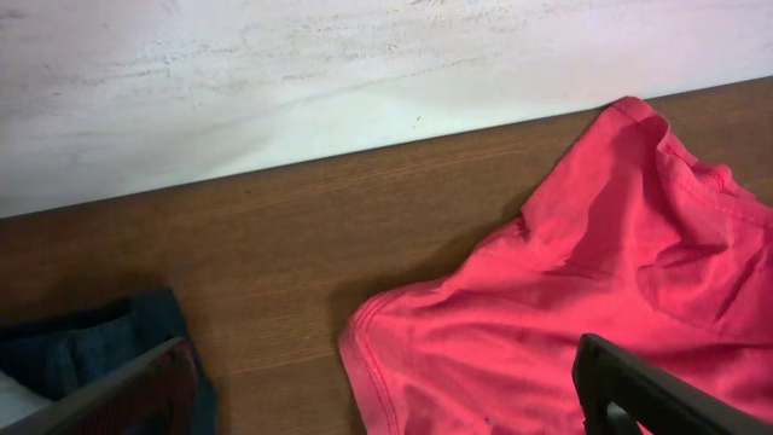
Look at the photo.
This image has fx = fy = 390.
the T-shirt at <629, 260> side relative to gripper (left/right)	right
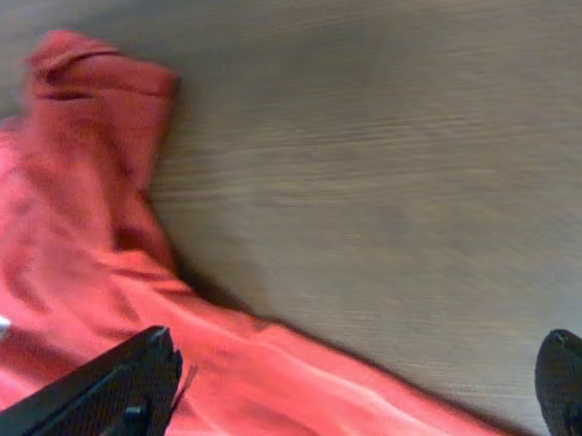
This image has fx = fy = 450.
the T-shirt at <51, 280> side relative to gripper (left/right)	left
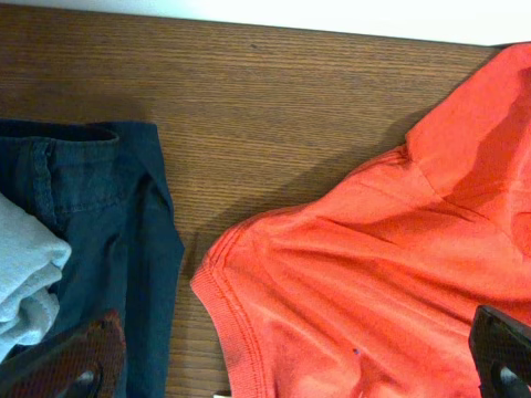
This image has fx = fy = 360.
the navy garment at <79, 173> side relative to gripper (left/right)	left
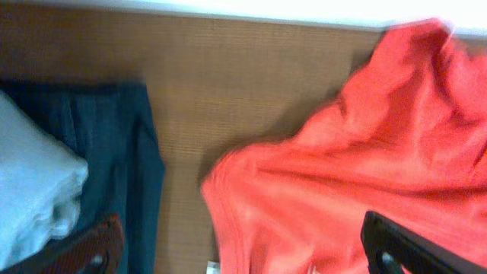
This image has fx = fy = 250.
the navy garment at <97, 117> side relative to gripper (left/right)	left
